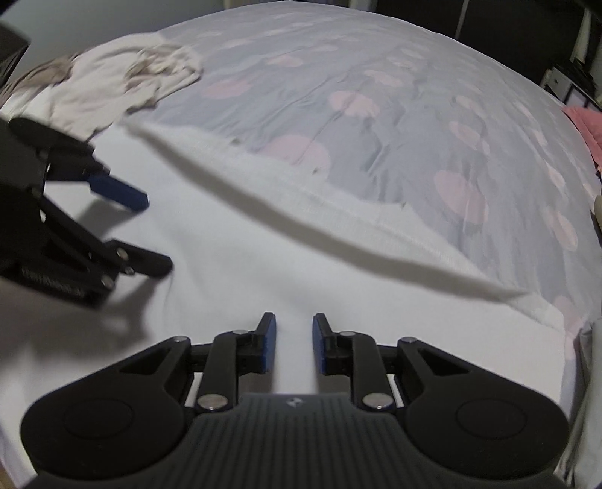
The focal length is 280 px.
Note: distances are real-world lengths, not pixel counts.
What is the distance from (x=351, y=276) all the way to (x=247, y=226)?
0.085 m

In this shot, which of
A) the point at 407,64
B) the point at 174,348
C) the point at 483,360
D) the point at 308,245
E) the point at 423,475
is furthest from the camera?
the point at 407,64

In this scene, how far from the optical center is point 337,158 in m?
0.261

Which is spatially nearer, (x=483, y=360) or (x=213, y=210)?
(x=483, y=360)

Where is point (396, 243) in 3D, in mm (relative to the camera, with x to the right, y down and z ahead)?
(73, -7, 204)

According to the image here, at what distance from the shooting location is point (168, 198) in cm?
21.1

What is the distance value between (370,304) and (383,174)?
0.447ft

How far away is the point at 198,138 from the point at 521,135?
545 millimetres

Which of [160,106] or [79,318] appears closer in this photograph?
[79,318]

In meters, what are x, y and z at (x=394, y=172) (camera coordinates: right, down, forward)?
(0.093, -0.080, 0.259)

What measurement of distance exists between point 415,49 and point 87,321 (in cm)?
86.6

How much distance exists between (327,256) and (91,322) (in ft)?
0.585

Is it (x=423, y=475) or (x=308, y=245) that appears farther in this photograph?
(x=308, y=245)

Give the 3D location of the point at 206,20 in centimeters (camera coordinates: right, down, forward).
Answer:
(-30.2, -74.9, 63.5)

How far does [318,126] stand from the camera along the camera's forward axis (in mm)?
288

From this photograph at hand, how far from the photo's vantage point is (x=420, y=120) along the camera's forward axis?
328 mm

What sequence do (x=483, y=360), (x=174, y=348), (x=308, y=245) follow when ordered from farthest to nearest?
(x=308, y=245) > (x=483, y=360) > (x=174, y=348)

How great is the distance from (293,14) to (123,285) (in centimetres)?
97.8

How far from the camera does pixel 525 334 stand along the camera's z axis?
14.2cm

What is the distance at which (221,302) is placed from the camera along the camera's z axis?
0.579ft

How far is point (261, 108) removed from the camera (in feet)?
0.995

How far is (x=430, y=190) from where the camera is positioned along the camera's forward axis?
25.0 centimetres

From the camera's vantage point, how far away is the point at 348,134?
0.286 m
